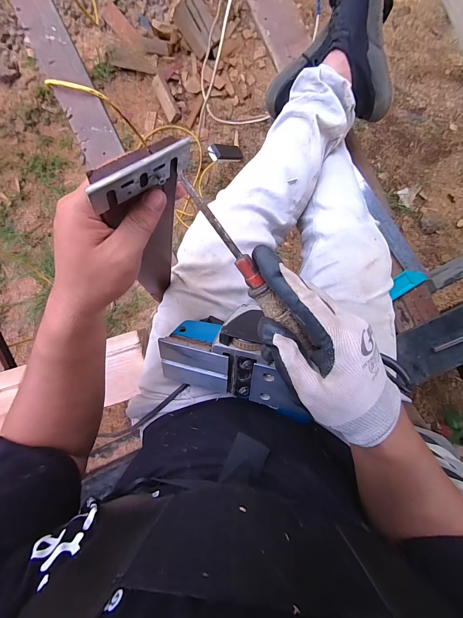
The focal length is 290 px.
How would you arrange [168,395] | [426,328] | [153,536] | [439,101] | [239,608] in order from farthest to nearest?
1. [439,101]
2. [426,328]
3. [168,395]
4. [153,536]
5. [239,608]

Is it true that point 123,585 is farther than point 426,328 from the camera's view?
No

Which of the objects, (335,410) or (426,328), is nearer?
(335,410)

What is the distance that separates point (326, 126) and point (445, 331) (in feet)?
1.407

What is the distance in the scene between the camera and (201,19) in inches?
52.23

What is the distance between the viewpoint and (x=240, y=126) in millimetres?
1476

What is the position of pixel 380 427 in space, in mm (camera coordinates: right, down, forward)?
(112, 88, 220)

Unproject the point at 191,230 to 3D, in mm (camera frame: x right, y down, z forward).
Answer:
(-59, -116, 438)

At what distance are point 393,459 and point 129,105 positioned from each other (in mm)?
1827

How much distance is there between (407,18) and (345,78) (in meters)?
1.491

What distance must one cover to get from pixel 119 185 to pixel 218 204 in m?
0.256

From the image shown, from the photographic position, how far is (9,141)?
153.5 cm

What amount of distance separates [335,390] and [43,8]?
106.1cm

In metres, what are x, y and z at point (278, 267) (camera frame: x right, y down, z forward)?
(0.033, -0.030, 0.210)

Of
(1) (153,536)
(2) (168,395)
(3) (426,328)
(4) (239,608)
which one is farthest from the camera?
(3) (426,328)

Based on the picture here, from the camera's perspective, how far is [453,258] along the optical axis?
1.391m

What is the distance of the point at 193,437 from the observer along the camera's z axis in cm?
34.1

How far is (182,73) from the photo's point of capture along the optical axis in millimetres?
1425

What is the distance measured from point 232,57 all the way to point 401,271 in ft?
4.703

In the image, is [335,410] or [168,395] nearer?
[335,410]

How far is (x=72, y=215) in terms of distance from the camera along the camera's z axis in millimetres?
208

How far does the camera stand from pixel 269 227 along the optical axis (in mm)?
477

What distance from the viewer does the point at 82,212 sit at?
8.16 inches
